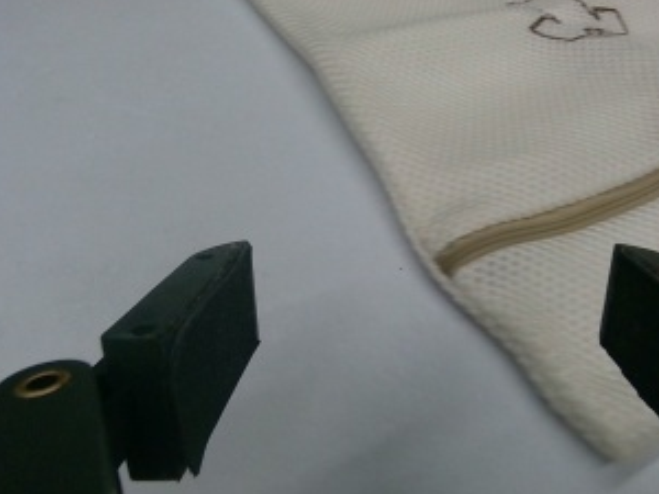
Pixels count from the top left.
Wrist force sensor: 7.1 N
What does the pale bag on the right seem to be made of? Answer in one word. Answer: Mesh
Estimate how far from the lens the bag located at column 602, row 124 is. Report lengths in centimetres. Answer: 21.3 centimetres
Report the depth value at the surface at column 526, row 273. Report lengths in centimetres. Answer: 16.6 centimetres
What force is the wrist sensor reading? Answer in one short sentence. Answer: The wrist force sensor reads 7.1 N.
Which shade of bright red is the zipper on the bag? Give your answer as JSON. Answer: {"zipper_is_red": false, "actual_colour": "beige"}
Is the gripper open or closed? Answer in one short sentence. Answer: The gripper is open.
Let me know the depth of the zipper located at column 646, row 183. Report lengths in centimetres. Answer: 18.7 centimetres
